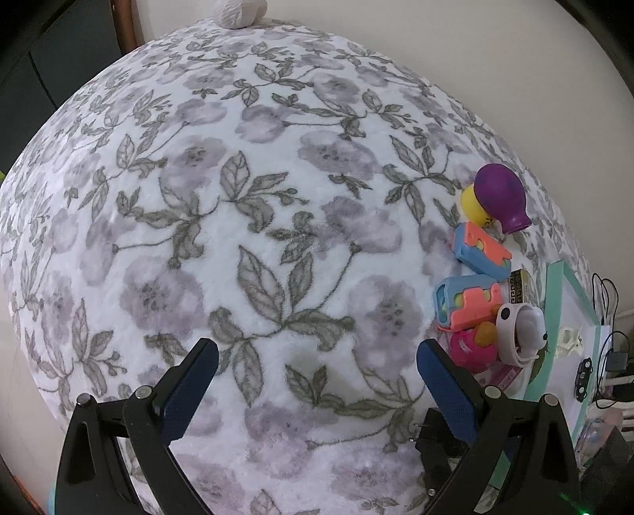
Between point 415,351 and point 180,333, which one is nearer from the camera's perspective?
point 180,333

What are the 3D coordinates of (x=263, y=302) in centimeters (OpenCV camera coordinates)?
(-3.6, 2.1, 16.3)

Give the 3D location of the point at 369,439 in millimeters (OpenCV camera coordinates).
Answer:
(40, 124, 147)

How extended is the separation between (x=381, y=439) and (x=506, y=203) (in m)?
0.223

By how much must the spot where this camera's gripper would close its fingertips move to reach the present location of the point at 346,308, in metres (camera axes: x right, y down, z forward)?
(0.022, -0.010, 0.040)

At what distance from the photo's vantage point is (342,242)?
0.600 feet

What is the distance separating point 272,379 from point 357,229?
0.128 meters

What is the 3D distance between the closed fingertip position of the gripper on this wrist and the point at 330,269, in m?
0.059

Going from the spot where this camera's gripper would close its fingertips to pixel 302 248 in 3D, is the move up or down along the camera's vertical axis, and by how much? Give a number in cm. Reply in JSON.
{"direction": "up", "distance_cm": 5.2}

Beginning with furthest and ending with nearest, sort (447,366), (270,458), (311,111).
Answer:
(311,111) → (270,458) → (447,366)

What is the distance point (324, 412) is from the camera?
0.149 m

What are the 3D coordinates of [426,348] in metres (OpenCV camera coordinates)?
(0.051, 0.035, 0.100)

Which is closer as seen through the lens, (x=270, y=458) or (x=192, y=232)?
(x=270, y=458)

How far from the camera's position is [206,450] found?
0.127 metres

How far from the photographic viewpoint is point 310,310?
0.166 m

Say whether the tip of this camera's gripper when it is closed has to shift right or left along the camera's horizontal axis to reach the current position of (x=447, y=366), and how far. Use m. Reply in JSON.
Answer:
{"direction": "right", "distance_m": 0.053}

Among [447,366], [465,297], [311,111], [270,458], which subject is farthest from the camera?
[311,111]

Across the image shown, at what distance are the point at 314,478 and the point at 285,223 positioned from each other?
0.643ft

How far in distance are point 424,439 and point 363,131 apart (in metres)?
0.285

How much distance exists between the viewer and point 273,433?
0.139 m

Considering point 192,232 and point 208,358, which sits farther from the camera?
point 192,232

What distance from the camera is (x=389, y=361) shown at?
164mm

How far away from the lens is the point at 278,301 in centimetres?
16.4

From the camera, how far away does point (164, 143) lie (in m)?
0.185

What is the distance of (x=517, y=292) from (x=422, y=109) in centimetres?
26.0

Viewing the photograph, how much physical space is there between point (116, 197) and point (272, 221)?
0.520 feet

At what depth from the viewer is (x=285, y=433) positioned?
0.461ft
